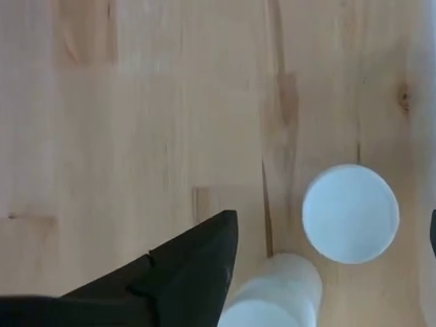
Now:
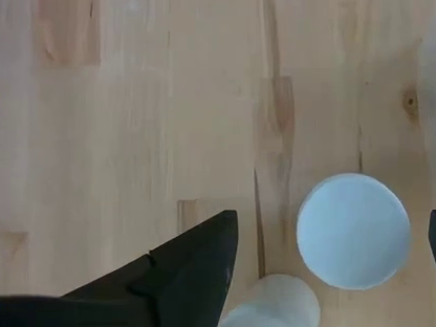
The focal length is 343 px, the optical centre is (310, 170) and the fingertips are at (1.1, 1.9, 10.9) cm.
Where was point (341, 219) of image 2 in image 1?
[341, 204]
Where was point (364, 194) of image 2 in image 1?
[359, 184]
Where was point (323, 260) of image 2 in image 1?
[325, 238]
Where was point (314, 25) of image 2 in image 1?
[316, 24]
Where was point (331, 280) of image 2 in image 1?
[332, 255]
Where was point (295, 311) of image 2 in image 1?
[300, 284]
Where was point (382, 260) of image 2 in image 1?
[374, 238]
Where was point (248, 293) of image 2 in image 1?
[259, 269]
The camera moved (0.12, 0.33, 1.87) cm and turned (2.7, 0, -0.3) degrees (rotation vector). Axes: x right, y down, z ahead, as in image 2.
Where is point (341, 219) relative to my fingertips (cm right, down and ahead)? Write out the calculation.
In image 1: (341, 204)
Lens distortion: small
Corrected for the turn = (341, 204) rotated by (-2.7, 0, 0.3) degrees = (341, 221)
Disparity in y = 221 − 219 = 2 px, too small to triangulate
Depth by eye ≈ 10.6 cm
Right of the camera = (x − centre x) × depth / focal length = (341 − 310) × 10.6 / 343 = 1.0 cm
Down from the camera = (y − centre y) × depth / focal length = (219 − 170) × 10.6 / 343 = 1.5 cm
From the fingertips = (right, down, depth) − fingertips = (1.0, 1.5, 10.6) − (1.1, 1.9, 10.9) = (-0.1, -0.4, -0.3) cm
Between the fingers? yes
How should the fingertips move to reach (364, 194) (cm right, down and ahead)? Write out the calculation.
In image 1: (359, 184)
Lens distortion: small
Corrected for the turn = (359, 184) rotated by (-2.7, 0, 0.3) degrees = (359, 200)
Disparity in y = 200 − 194 = 6 px, too small to triangulate
Depth by eye ≈ 10.6 cm
Right of the camera = (x − centre x) × depth / focal length = (364 − 310) × 10.6 / 343 = 1.7 cm
Down from the camera = (y − centre y) × depth / focal length = (194 − 170) × 10.6 / 343 = 0.7 cm
From the fingertips = (right, down, depth) − fingertips = (1.7, 0.7, 10.6) − (1.1, 1.9, 10.9) = (0.6, -1.2, -0.3) cm
Between the fingers? maybe
